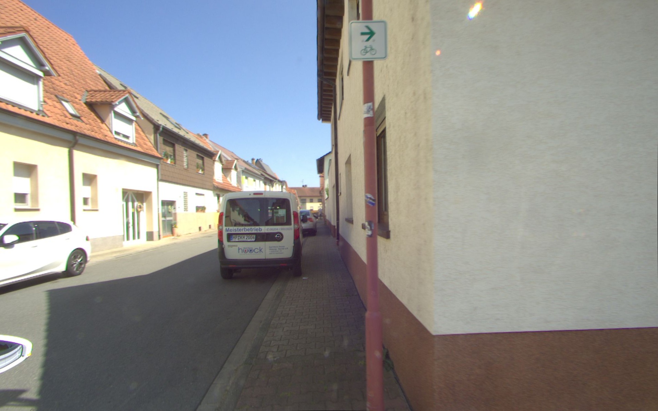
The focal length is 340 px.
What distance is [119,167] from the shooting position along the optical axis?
1449 centimetres

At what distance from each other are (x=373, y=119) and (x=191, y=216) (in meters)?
22.7

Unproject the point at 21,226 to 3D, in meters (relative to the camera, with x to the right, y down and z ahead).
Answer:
(-6.72, 0.31, 7.35)

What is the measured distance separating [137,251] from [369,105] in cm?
1390

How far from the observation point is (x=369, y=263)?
14.7 ft

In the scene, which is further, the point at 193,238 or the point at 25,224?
the point at 193,238

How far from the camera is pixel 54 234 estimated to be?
787 centimetres

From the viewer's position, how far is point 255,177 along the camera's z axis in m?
42.9

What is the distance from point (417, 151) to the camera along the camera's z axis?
7.99 ft

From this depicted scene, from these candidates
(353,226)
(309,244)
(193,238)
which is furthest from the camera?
(193,238)

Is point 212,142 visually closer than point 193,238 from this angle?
No

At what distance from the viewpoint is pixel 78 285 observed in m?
7.06

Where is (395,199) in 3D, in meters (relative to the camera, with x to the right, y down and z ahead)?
(0.60, -0.11, 3.04)

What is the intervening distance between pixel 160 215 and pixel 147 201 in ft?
4.01

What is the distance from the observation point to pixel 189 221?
22284mm

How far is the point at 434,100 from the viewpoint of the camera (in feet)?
6.73

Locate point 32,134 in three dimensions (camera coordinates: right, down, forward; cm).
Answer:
(-898, -227, 1019)

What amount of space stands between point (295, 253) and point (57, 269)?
18.8ft

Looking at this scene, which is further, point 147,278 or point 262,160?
point 262,160

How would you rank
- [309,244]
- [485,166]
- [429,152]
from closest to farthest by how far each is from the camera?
[485,166], [429,152], [309,244]

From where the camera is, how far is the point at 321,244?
45.6 feet

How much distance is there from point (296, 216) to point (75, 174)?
9454mm

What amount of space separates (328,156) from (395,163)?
30814 mm
